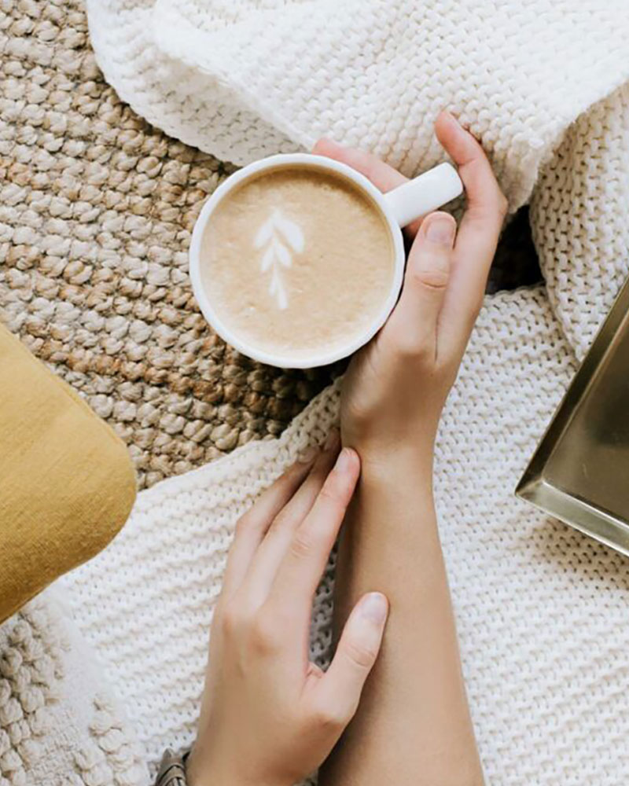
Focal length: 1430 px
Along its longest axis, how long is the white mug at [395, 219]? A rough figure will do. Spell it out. one hundred sixteen millimetres
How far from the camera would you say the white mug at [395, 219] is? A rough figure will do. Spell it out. five hundred seventy-one millimetres
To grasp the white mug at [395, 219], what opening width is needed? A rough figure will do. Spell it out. eighty millimetres
